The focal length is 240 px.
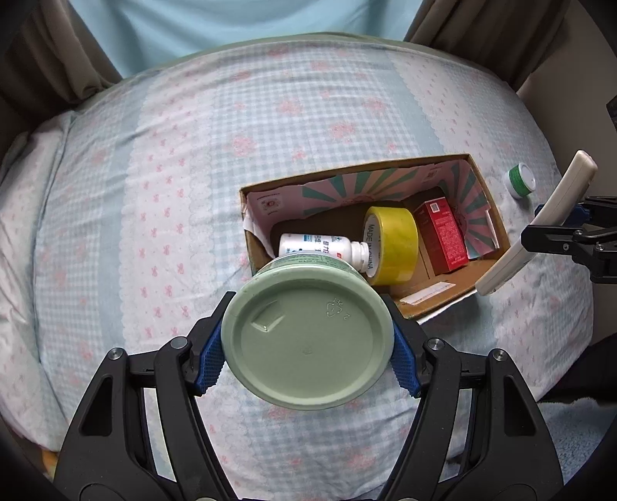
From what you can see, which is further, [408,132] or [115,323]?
[408,132]

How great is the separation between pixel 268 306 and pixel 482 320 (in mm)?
398

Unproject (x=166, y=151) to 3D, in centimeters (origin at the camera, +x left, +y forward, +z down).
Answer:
(26.7, 36.2, -16.2)

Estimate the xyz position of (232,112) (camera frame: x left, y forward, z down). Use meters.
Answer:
(0.148, 0.392, -0.242)

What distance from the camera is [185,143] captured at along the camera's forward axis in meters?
0.368

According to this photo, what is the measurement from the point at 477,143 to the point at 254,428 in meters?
0.693

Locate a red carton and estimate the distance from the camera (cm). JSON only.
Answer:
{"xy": [442, 239], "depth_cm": 29.9}

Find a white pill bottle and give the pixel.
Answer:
(316, 247)

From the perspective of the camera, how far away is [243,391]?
0.867 feet

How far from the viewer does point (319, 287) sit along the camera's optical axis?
8.6 centimetres

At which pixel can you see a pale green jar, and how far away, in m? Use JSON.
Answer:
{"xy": [309, 339], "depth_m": 0.085}

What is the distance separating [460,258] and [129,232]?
52.4 centimetres

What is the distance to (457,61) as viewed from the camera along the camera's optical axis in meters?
0.502

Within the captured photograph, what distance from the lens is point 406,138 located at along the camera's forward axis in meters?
0.396

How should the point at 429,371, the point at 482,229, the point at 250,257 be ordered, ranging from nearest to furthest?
1. the point at 429,371
2. the point at 250,257
3. the point at 482,229

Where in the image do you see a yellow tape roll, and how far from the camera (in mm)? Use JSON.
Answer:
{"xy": [391, 245], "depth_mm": 242}

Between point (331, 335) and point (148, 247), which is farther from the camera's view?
point (148, 247)

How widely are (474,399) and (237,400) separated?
0.305 meters

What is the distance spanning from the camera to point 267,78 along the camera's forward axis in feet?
1.395

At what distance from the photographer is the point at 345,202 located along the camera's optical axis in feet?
1.045

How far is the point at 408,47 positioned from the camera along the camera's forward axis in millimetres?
489
